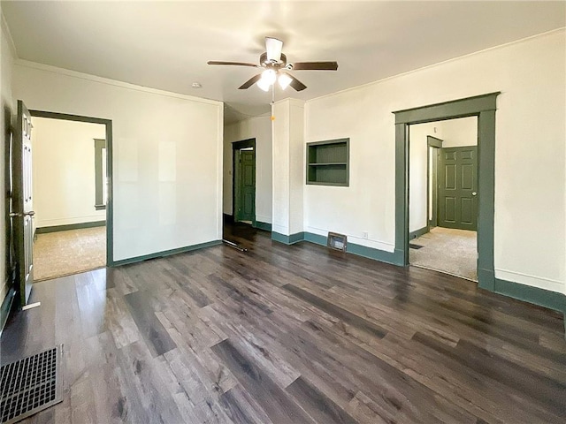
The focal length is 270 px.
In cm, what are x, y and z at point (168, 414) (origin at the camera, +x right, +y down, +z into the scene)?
(-66, 117, 157)

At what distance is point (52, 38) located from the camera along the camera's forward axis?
2822 mm

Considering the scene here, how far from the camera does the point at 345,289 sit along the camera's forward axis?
3322 mm

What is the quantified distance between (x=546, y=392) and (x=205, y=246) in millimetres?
4708

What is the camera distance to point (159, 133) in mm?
4492

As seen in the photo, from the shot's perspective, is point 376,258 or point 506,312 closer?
point 506,312

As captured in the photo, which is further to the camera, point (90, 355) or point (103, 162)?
point (103, 162)

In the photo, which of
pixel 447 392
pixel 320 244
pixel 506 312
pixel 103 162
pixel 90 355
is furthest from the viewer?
pixel 103 162

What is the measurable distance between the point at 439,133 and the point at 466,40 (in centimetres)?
467

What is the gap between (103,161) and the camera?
7.09m

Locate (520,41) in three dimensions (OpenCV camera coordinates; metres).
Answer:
(2.53, -1.81, 2.91)

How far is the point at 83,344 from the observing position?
2.23 meters

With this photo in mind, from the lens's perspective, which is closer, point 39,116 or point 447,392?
point 447,392

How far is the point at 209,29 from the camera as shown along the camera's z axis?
267 cm

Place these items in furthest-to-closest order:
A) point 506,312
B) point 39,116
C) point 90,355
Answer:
point 39,116 → point 506,312 → point 90,355

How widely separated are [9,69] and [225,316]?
3579 millimetres

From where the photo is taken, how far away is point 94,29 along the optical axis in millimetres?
2652

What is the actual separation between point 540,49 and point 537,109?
2.02 ft

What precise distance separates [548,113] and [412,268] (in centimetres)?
237

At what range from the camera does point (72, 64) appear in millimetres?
3461

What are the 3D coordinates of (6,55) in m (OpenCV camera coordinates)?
(-2.83, -1.61, 2.80)

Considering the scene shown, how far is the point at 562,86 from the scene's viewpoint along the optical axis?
8.94 ft

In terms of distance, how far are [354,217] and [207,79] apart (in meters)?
3.21
